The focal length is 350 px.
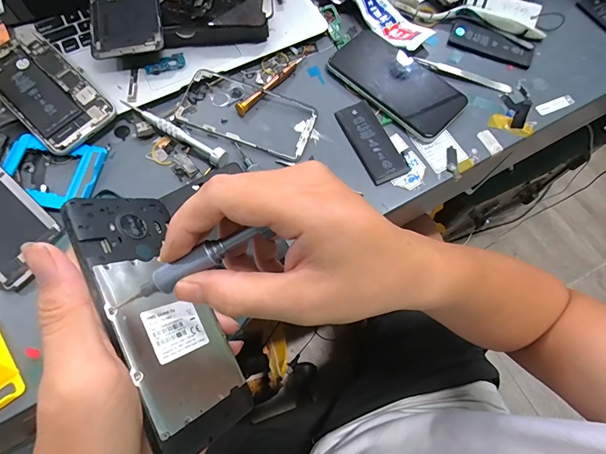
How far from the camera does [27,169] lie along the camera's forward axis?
34.6 centimetres

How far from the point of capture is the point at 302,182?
17.4 centimetres

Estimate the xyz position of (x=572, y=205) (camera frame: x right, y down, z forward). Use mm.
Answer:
(851, -69, 1111)

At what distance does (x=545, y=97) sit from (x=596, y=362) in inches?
10.81

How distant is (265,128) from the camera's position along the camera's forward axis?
14.64 inches

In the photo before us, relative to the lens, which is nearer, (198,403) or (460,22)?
(198,403)

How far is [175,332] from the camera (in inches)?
8.94

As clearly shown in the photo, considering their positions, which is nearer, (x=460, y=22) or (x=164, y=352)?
(x=164, y=352)

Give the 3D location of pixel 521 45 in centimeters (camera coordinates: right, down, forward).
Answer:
(25.6, -21.2, 41.0)

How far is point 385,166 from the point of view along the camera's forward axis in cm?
35.1

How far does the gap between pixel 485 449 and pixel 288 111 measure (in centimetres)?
36.4

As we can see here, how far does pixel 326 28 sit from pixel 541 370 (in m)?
0.422

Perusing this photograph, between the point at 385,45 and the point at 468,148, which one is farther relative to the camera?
the point at 385,45

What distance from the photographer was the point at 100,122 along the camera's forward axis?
353 millimetres

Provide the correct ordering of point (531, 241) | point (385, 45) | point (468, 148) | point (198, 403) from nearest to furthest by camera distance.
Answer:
point (198, 403) → point (468, 148) → point (385, 45) → point (531, 241)

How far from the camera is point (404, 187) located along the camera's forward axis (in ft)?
1.146

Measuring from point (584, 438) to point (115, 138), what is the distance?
1.524 ft

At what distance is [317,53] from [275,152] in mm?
140

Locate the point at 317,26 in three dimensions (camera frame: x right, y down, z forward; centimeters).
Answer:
(1.7, -23.8, 41.7)

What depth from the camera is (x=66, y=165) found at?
1.163ft

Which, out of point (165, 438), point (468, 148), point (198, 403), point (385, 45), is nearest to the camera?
point (165, 438)

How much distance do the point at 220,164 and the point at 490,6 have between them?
369 millimetres

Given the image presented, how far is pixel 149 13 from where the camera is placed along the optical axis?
0.380 metres
